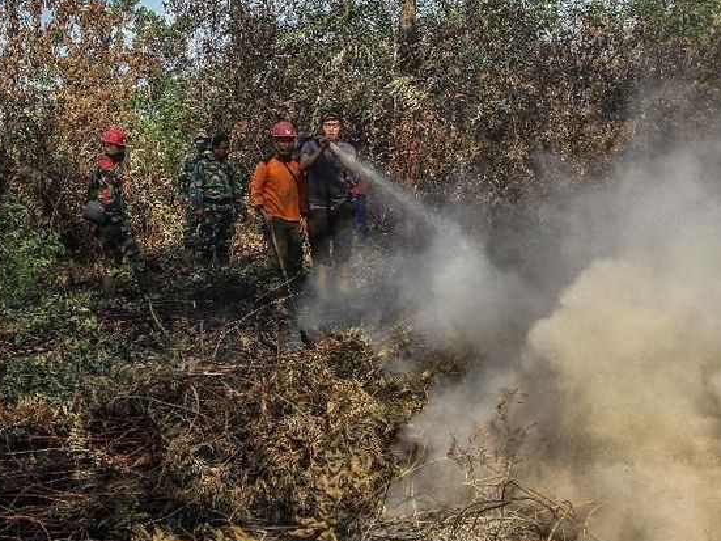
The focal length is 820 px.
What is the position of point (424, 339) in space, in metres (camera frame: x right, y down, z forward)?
(0.50, 0.54, 6.39)

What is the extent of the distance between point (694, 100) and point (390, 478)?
719 centimetres

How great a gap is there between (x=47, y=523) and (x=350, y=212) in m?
5.09

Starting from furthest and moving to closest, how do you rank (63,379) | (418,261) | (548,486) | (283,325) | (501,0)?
(501,0) → (418,261) → (283,325) → (63,379) → (548,486)

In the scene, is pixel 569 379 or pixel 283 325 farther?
pixel 283 325

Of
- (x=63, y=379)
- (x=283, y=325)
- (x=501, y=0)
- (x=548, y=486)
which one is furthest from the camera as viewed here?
(x=501, y=0)

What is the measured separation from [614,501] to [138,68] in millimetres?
8988

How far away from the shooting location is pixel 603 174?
904 cm

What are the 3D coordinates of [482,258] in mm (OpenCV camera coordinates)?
(1214, -116, 8132)

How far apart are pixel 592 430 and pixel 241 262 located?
247 inches

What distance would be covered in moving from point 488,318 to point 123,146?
4785 mm

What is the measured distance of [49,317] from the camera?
6978mm

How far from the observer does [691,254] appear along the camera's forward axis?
577cm

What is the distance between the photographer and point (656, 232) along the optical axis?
630 centimetres

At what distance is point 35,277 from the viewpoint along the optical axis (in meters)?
8.82

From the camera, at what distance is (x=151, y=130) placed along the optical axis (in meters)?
11.7

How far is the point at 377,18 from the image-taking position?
1130 cm

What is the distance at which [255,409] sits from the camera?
4.78 metres

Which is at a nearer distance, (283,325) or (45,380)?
(45,380)

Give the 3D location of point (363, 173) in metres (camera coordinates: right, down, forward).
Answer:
(0.04, -1.18, 10.03)

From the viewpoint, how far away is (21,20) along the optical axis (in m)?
10.6

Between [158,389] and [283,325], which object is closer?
[158,389]

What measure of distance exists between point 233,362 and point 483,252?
387 cm
